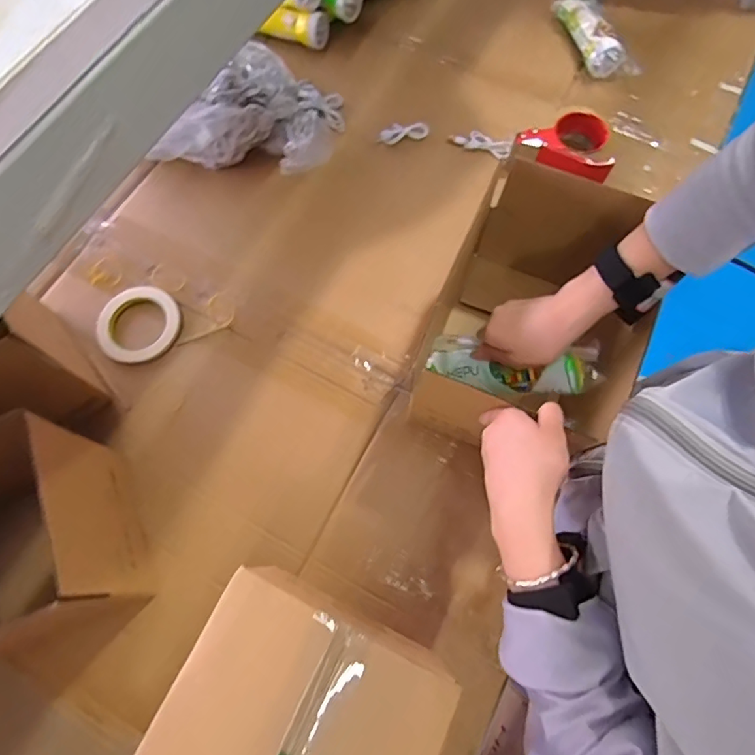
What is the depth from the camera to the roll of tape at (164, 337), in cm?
69.7
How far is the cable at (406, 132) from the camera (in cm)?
81.4
